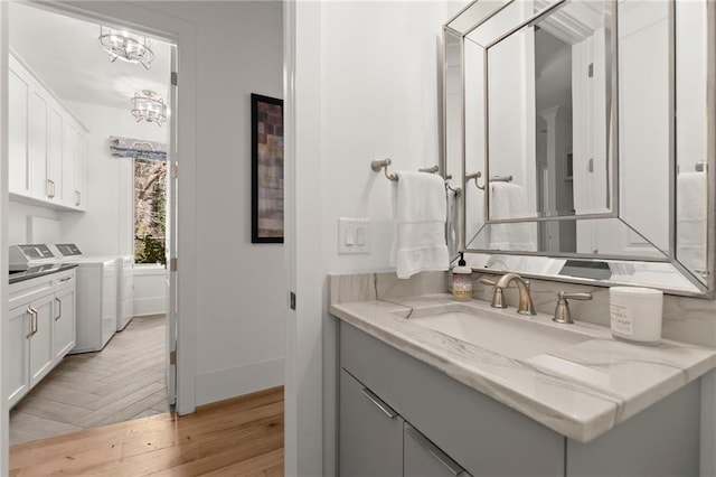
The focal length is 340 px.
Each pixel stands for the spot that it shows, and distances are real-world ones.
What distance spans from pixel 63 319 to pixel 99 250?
6.24ft

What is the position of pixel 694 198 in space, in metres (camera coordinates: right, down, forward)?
(0.75, -0.09, 0.76)

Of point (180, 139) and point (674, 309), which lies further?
point (180, 139)

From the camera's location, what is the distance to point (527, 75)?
3.87 feet

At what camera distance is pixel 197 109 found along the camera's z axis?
7.03 ft

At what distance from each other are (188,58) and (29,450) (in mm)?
2287

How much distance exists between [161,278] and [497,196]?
4911mm

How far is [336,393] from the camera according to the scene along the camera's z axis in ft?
3.90

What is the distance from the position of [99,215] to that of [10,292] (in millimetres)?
2809

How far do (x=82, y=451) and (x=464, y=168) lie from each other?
7.52 ft

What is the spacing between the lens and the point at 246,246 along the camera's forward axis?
7.70 ft

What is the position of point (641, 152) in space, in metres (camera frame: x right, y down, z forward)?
(0.72, -0.22, 0.86)

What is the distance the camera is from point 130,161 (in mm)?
4730

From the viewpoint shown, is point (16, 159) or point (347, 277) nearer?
point (347, 277)

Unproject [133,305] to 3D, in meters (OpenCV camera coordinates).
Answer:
(-2.98, 0.88, 4.54)

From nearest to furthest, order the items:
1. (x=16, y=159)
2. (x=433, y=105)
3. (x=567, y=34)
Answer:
(x=567, y=34) < (x=433, y=105) < (x=16, y=159)

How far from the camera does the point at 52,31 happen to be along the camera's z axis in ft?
9.41

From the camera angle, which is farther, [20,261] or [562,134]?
[20,261]

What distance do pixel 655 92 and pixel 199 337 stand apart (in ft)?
7.85

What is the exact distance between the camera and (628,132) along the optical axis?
2.91 feet

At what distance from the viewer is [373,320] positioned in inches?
37.7

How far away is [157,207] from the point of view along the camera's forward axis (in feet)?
16.6

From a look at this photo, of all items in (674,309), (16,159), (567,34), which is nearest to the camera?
(674,309)
